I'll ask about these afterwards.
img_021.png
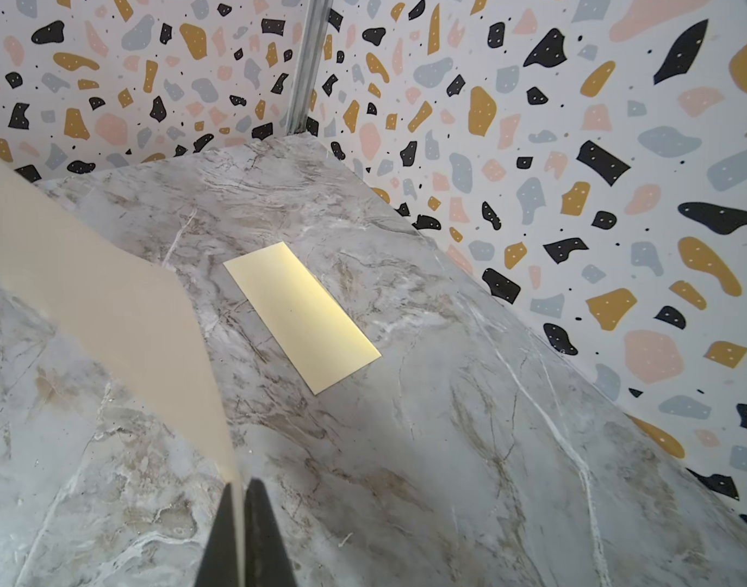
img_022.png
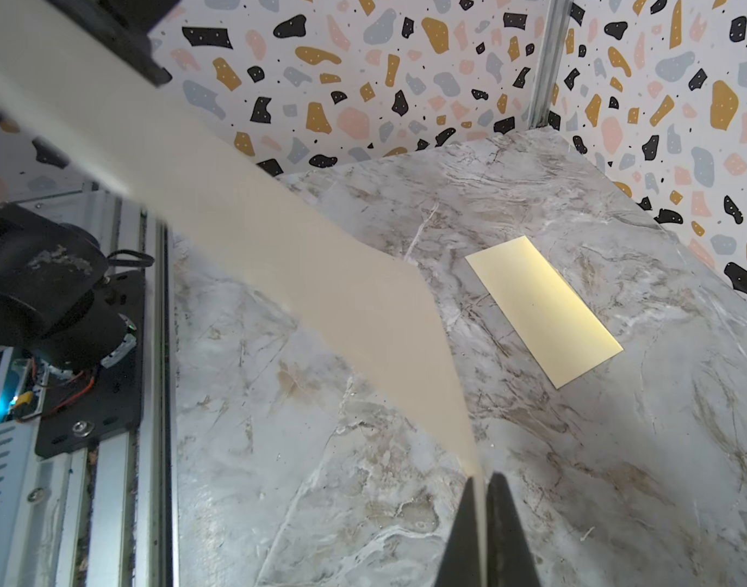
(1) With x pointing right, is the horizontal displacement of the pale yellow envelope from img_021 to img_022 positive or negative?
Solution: positive
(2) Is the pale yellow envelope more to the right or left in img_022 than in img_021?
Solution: right
